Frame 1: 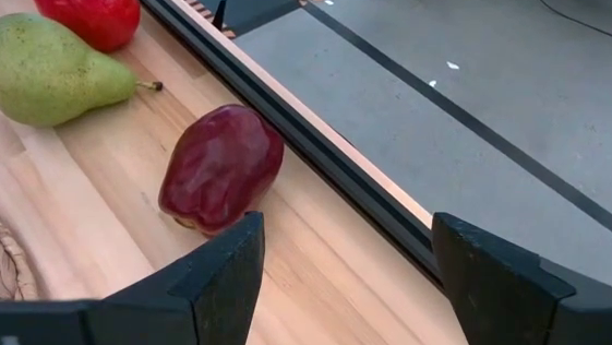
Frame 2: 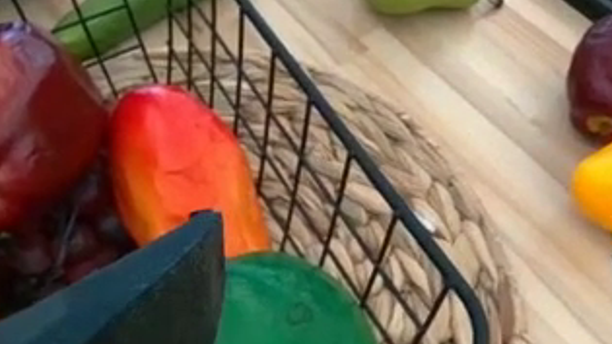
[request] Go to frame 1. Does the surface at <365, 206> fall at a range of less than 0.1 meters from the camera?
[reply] no
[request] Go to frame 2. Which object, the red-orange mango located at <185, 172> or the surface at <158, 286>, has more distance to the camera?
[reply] The red-orange mango located at <185, 172>, it's more distant.
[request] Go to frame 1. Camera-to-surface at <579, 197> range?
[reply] 1.251 meters, roughly.
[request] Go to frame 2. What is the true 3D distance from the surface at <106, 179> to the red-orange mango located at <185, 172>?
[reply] The distance is about 0.047 meters.
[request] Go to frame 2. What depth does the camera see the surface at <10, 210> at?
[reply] Somewhere near 0.255 meters.
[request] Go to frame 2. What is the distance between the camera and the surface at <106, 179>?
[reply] It's 0.301 meters away.
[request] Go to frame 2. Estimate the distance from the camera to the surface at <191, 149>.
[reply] Approximately 0.280 meters.
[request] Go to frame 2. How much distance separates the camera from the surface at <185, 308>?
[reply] The camera is 0.090 meters from the surface at <185, 308>.
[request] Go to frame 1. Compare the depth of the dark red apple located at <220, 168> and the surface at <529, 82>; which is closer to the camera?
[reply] That's the dark red apple located at <220, 168>.
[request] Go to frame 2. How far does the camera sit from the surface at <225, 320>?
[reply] 0.226 meters from the camera.
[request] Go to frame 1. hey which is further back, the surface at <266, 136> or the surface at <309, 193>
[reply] The surface at <309, 193> is the more distant one.
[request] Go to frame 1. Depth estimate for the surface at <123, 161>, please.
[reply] That's 0.277 meters.
